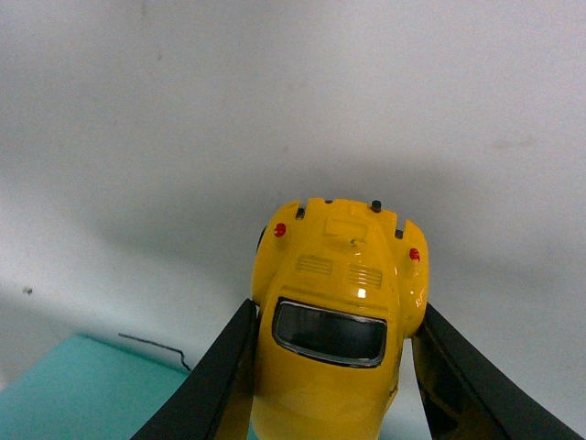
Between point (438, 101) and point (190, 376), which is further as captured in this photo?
point (438, 101)

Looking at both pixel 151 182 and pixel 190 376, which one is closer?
pixel 190 376

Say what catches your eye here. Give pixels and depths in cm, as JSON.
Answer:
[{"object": "yellow beetle toy", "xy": [334, 274], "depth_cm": 7.8}, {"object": "teal bin", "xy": [63, 385], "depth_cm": 15.8}]

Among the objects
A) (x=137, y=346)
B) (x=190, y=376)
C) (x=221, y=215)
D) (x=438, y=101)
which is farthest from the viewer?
(x=137, y=346)

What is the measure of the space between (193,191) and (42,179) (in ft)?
0.23

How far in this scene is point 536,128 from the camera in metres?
0.09

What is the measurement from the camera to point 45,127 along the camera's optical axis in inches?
5.11

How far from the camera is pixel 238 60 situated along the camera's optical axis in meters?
0.10

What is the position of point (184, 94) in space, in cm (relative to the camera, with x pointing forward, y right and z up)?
(10.7, -3.2, 3.8)

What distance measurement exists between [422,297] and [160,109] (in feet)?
0.30

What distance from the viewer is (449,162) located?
95 mm

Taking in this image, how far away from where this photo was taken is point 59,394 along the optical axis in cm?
15.5

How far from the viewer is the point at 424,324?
0.08m

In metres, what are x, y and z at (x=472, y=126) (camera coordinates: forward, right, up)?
(0.089, 0.044, 0.024)

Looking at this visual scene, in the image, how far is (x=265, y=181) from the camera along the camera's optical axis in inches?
4.46

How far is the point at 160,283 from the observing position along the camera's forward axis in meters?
0.15

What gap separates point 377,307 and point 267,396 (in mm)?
32

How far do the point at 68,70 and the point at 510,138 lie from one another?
0.13 m
